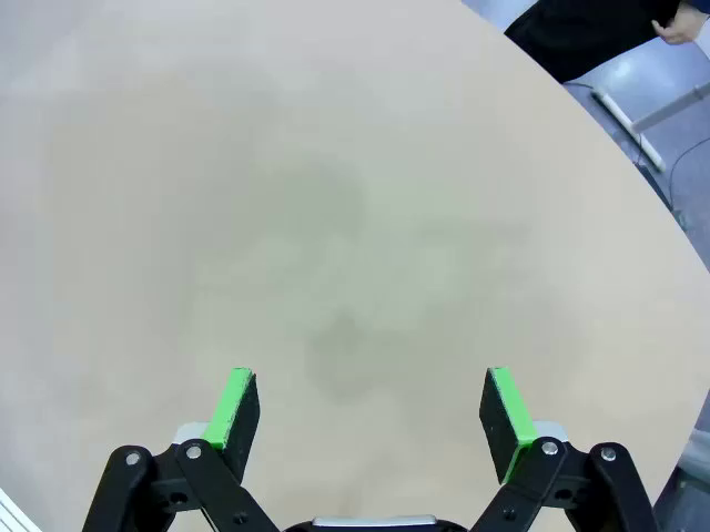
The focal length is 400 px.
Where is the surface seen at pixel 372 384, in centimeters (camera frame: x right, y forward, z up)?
(1.0, 26.0, -7.2)

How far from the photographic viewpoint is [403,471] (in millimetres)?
256

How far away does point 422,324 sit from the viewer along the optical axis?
10.67 inches

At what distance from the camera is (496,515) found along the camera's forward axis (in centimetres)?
7.4

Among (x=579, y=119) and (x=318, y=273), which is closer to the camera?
(x=318, y=273)

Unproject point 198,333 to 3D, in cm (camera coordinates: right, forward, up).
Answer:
(-10.2, 24.5, -3.7)

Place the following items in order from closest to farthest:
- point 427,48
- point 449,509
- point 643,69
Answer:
point 449,509, point 427,48, point 643,69

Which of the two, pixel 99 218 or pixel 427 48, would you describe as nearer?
pixel 99 218

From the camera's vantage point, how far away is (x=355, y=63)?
28.7 cm

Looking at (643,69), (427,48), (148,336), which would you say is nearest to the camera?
(148,336)

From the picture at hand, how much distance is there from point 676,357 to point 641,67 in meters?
2.127

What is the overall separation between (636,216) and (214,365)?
1.276 feet

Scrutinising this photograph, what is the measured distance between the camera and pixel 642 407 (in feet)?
0.985

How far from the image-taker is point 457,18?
12.35 inches

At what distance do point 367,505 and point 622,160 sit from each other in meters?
0.386

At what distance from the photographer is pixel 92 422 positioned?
22.3cm

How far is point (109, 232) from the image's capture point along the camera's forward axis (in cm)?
24.0

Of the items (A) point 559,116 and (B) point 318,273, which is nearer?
(B) point 318,273

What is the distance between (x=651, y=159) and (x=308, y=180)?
190.4cm

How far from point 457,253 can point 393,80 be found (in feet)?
0.474

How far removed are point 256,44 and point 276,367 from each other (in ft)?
0.799

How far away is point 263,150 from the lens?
266mm

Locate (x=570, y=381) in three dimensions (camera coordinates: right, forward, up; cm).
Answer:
(17.4, 28.7, -8.7)
